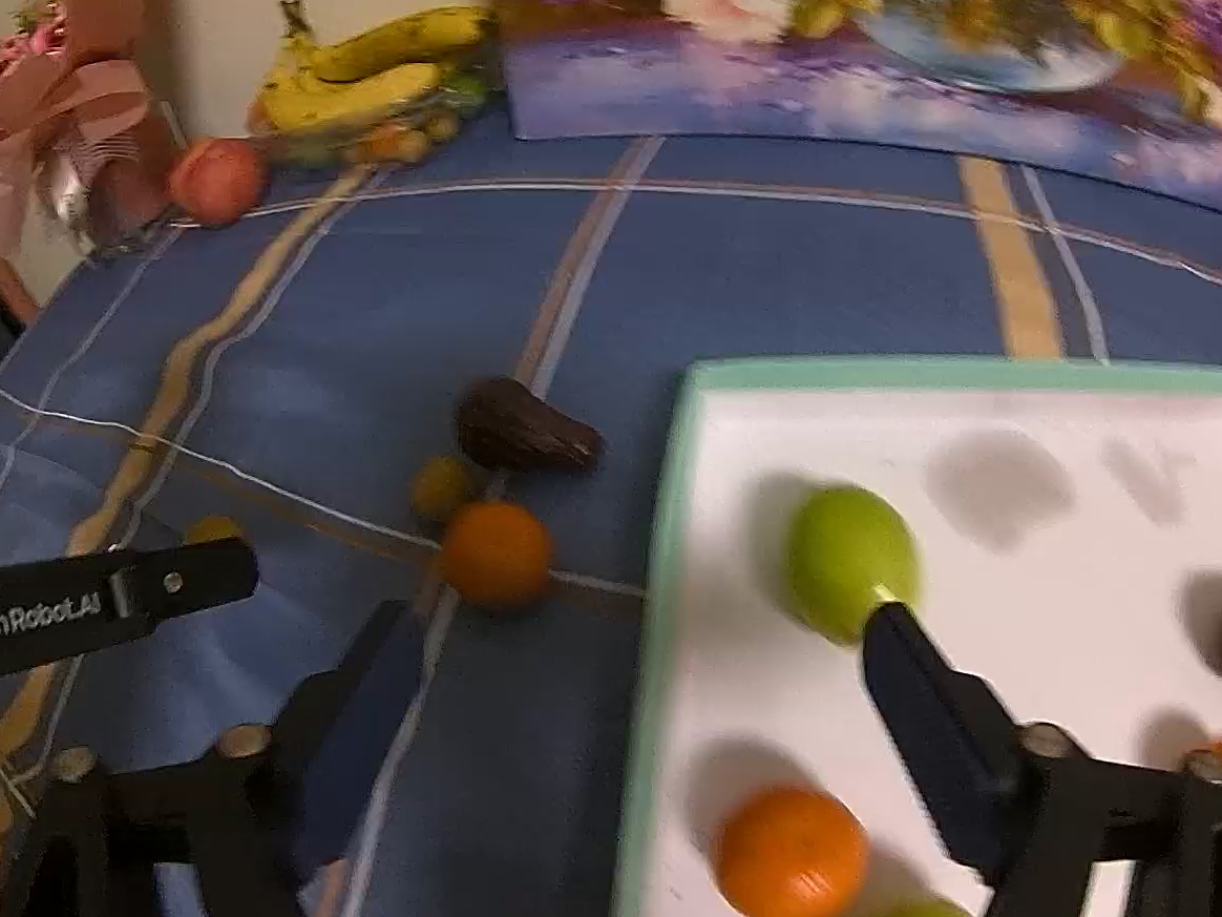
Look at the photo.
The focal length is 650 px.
<question>Want the green apple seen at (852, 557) farther from the image centre? Push it from which side, left or right?</question>
<answer>Left</answer>
<question>Is the claim 'the white tray seen at (1087, 514) is not on the right side of the photo' correct?</question>
<answer>No</answer>
<question>After a quarter turn to the left, which edge would the green apple be closer to, the bottom or top?</question>
<answer>Top</answer>
<question>If this were one lens of a stereo pair, which would show the larger disparity between left and right images: the orange seen at (788, 855) or the dark wrinkled fruit seen at (503, 429)?</question>
<answer>The orange</answer>
<question>Suppose both were swapped for identical balls at the same spots. Which ball would appear larger, the orange seen at (788, 855) or the dark wrinkled fruit seen at (503, 429)?</question>
<answer>The orange</answer>
